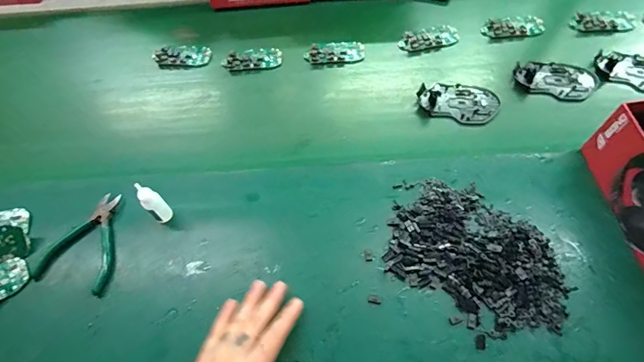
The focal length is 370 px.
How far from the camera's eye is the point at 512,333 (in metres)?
0.39

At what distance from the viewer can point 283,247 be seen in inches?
18.00

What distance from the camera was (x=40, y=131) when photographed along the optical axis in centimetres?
57.9

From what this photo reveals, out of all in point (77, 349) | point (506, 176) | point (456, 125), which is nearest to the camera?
point (77, 349)

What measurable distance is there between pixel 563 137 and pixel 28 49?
93.0cm

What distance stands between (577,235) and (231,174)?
0.44m

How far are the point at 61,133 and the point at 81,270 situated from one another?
246 mm

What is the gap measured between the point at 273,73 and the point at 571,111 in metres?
0.45

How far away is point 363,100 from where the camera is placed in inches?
22.62

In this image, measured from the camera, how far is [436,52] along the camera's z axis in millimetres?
621

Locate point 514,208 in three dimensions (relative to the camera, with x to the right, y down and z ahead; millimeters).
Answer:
(235, 34, 457)

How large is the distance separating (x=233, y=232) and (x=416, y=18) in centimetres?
50.8

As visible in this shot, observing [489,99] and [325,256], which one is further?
[489,99]

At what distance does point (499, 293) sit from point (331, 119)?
1.043 ft

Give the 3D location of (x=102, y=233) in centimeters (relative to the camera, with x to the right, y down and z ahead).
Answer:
(-27.3, 6.5, 46.7)

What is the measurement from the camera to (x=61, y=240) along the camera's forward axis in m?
0.46

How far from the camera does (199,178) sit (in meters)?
0.52

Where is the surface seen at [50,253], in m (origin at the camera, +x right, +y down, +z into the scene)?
(-0.331, 0.088, 0.457)

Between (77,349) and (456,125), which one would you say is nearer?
(77,349)

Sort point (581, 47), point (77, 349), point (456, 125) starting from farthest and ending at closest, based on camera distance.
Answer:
point (581, 47) > point (456, 125) > point (77, 349)

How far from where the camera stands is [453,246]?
1.399 ft

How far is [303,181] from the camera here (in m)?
0.50

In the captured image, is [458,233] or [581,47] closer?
[458,233]
